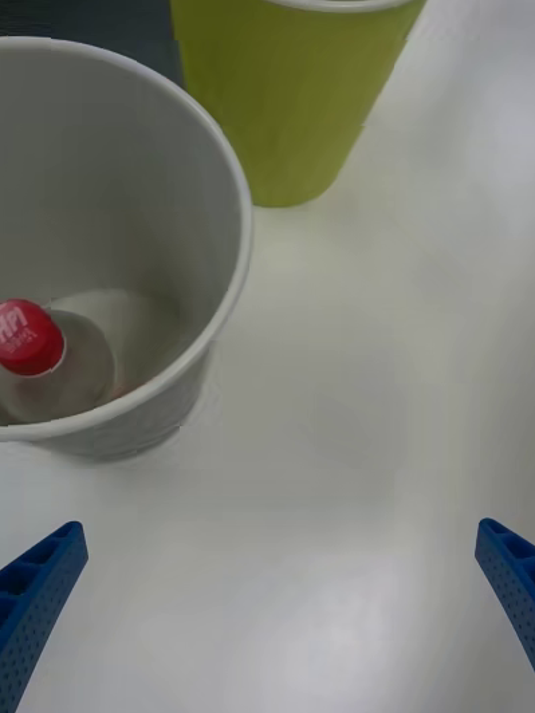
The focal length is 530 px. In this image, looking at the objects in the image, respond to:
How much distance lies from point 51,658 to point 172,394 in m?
0.25

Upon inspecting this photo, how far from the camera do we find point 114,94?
0.967 ft

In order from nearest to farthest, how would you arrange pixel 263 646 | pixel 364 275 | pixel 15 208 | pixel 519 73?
pixel 15 208 → pixel 263 646 → pixel 364 275 → pixel 519 73

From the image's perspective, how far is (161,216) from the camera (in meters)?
0.37

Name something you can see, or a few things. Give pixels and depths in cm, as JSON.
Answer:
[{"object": "bottle", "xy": [26, 342], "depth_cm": 26.4}, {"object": "gray bin", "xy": [220, 224], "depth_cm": 29.6}, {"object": "green bin", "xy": [301, 103], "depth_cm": 40.0}]

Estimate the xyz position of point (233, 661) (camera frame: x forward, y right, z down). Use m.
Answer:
(0.386, -0.026, 0.232)

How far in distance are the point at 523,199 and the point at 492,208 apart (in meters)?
0.04

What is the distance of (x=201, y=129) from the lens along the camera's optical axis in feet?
0.90

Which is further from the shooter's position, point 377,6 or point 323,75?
point 323,75

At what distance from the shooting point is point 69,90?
0.30 metres

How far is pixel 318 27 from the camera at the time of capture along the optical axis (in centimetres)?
33.2

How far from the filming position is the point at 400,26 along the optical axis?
1.181 feet

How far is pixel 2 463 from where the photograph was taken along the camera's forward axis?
42.2cm

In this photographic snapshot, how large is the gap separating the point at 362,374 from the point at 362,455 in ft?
0.24

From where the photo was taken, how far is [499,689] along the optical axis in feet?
1.29

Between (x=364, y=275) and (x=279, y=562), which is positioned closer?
(x=279, y=562)

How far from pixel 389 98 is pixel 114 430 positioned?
514 millimetres

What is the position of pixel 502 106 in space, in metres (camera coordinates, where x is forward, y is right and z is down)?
(0.622, 0.275, -0.293)
